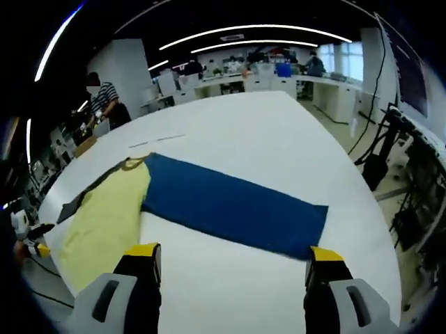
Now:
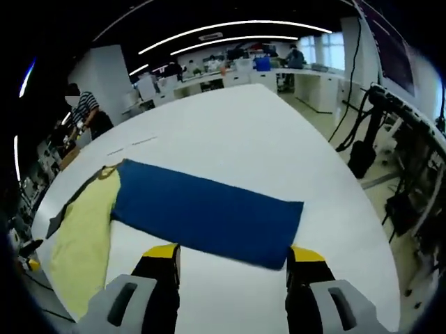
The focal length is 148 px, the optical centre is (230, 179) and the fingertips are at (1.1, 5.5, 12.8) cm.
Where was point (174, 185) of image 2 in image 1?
[206, 181]
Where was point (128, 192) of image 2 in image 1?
[159, 185]
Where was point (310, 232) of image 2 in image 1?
[330, 235]
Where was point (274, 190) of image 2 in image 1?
[297, 191]
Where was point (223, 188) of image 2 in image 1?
[253, 188]
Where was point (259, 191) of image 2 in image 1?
[287, 193]
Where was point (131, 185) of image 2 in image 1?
[162, 179]
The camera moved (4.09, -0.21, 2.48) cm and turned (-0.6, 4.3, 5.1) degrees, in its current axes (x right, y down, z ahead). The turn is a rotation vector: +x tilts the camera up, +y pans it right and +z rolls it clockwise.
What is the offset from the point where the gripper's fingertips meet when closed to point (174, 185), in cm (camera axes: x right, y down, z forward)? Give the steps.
Same point in image 1: (206, 181)
Lens distortion: too large to triangulate
Estimated depth ≈ 24.1 cm
Right of the camera ≈ -9.6 cm
Down from the camera ≈ 1.0 cm
Offset = (right, down, depth) - fingertips = (-9.6, 1.0, 24.1) - (1.1, 5.5, 12.8) = (-10.7, -4.5, 11.3) cm
Would closing now pinch that exact spot? no
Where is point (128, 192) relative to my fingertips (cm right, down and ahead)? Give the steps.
Same point in image 1: (159, 185)
Lens distortion: too large to triangulate
Estimated depth ≈ 24.9 cm
Right of the camera ≈ -20.8 cm
Down from the camera ≈ 2.6 cm
Offset = (right, down, depth) - fingertips = (-20.8, 2.6, 24.9) - (1.1, 5.5, 12.8) = (-21.9, -2.9, 12.1) cm
Would closing now pinch that exact spot? no
